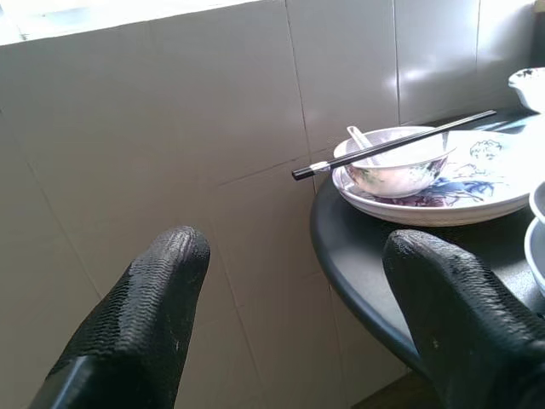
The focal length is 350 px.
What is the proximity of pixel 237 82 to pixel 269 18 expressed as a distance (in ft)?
0.314

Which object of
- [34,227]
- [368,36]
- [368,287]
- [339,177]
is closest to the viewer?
[368,287]

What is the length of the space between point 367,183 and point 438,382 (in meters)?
0.306

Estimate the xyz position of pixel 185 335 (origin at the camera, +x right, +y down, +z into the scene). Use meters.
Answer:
(-0.021, 0.030, 0.080)

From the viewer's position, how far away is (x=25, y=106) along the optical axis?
399mm

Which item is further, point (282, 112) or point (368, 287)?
point (282, 112)

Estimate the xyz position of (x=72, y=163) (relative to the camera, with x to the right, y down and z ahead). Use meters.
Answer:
(-0.256, -0.054, 0.440)

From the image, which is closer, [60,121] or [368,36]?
[60,121]

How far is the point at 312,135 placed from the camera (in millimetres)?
556

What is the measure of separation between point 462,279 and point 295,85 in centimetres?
48.8

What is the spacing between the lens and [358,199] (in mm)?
342

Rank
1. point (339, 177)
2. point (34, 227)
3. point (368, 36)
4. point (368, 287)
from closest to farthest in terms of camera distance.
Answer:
1. point (368, 287)
2. point (339, 177)
3. point (34, 227)
4. point (368, 36)

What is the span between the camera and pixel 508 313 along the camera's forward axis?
0.199ft

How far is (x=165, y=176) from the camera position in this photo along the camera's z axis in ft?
1.611

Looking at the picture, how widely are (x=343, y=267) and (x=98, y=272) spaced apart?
0.374 meters

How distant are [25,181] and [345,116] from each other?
0.463 m

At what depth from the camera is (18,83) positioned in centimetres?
38.9

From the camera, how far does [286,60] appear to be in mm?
497

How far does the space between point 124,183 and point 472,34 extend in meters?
0.637

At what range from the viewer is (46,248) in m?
0.465

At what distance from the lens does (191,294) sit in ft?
0.281

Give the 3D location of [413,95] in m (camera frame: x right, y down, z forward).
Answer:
(0.246, -0.195, 0.607)

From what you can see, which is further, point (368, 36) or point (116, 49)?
point (368, 36)
